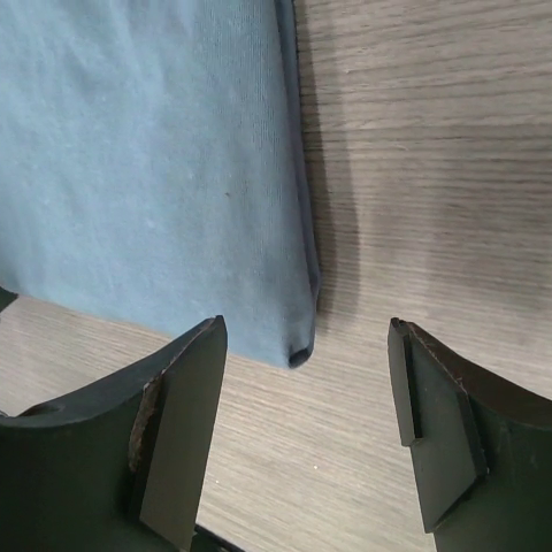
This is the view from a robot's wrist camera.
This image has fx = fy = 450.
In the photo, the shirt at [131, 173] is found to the left of the gripper.
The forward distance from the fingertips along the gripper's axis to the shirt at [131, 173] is 3.1 in.
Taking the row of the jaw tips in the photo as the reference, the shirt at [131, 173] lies above it.
